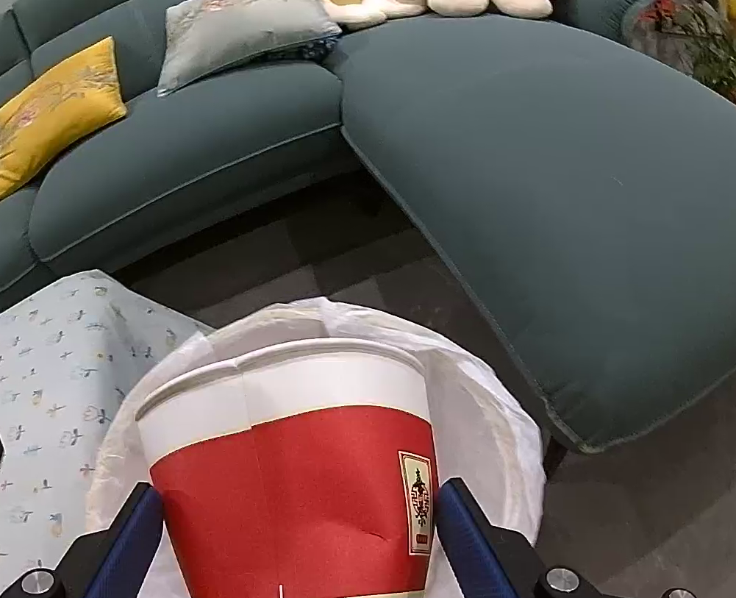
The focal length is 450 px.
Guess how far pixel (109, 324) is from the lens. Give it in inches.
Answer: 15.3 in.
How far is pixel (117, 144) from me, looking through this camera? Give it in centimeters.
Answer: 81.2 cm.
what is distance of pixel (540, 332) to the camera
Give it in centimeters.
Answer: 42.3 cm.
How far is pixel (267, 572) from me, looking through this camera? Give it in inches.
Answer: 3.6 in.
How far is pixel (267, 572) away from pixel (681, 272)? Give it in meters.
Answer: 0.474 m.
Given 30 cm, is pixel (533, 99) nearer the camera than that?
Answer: No.
